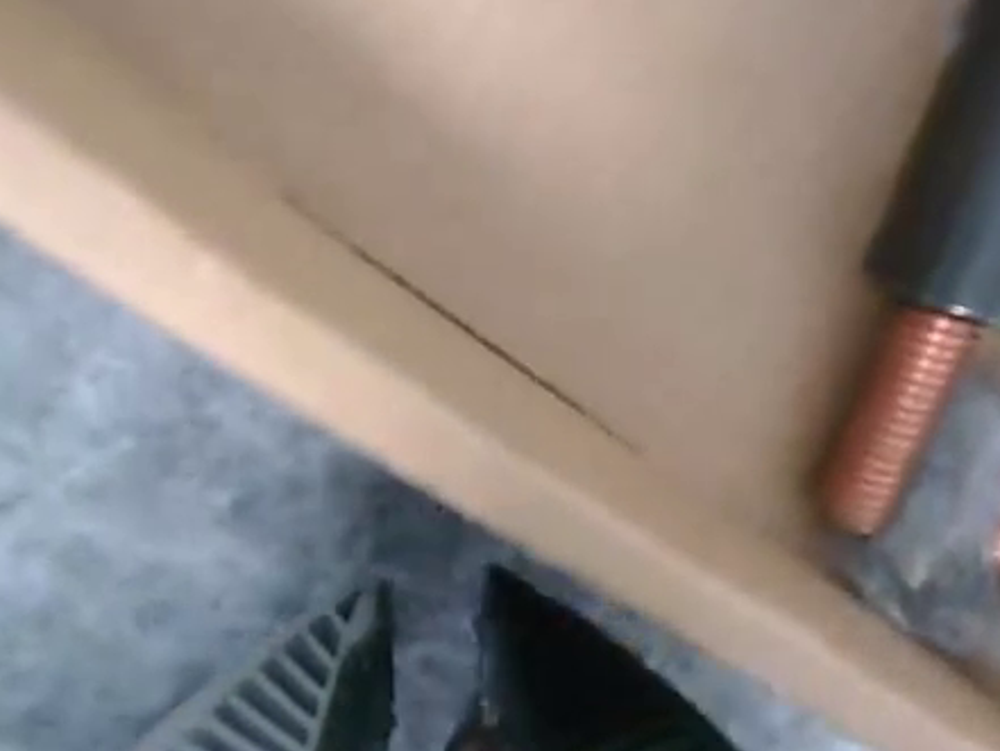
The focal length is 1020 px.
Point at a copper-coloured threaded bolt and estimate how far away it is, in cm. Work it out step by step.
Pixel: (924, 350)
Opposite edges: (837, 524), (942, 313)
Size in the image = √((942 - 837)² + (524 - 313)²) = 236 px
True size ≈ 2.6 cm
Distance from the camera = focal length · true size / size in the image = 1020 · 2.6 / 236 = 11.2 cm
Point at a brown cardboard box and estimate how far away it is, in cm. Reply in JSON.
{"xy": [527, 209], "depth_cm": 10.7}
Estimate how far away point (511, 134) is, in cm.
10.5
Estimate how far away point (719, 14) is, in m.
0.104
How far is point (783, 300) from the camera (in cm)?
11.5
